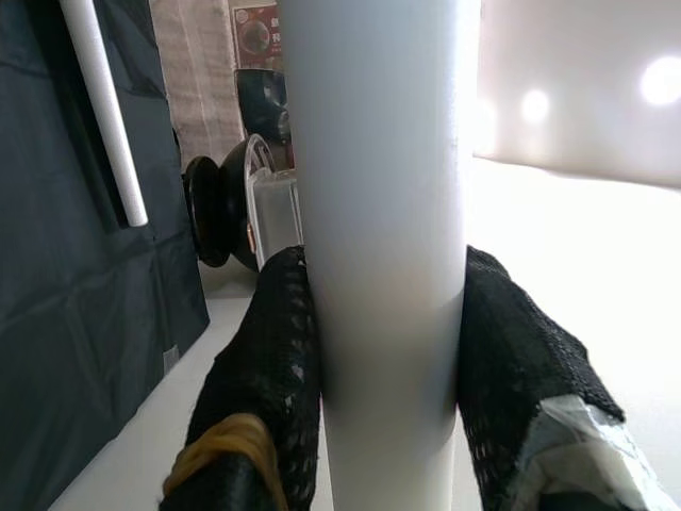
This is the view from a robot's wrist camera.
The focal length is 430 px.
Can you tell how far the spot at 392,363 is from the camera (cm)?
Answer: 7.2 centimeters
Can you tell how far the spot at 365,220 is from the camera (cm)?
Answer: 6.5 centimeters
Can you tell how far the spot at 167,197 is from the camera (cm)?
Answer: 77.0 centimeters
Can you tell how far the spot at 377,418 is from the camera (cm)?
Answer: 7.9 centimeters
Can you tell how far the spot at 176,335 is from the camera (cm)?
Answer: 72.9 centimeters
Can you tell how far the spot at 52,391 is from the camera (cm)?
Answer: 44.2 centimeters
